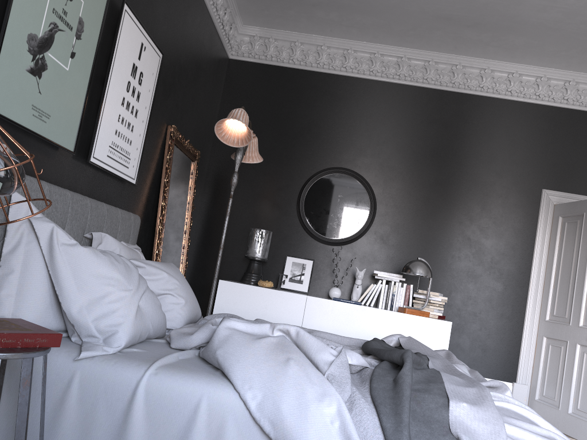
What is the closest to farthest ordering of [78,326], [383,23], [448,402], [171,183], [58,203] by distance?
[448,402] → [78,326] → [58,203] → [171,183] → [383,23]

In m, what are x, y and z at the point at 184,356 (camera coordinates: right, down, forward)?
(-0.51, 0.59, 2.37)

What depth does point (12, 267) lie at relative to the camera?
2205 mm

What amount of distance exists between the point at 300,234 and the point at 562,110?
11.0 ft

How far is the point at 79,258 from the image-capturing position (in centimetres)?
229

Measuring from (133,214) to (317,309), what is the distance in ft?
7.25

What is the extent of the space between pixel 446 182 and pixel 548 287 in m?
1.60

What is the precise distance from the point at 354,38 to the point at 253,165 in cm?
189

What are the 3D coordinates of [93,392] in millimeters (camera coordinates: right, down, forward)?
(-800, 647, 2029)

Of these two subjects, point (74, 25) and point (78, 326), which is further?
point (74, 25)

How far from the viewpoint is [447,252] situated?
5797 millimetres

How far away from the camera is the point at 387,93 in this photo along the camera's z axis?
603 centimetres

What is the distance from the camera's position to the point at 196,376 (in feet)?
6.79

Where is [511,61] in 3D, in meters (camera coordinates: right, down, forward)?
(2.49, -1.93, 5.81)

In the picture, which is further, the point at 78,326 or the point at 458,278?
the point at 458,278

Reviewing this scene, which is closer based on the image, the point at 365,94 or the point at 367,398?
the point at 367,398

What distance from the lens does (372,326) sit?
5.12 metres

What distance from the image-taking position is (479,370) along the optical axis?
5637mm

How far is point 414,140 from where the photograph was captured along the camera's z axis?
19.5ft

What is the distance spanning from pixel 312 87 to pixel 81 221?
385cm

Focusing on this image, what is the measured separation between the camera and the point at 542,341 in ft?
18.2

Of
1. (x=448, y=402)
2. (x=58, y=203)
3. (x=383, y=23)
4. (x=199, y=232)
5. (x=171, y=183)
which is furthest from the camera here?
(x=199, y=232)

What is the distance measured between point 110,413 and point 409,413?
1.16 m
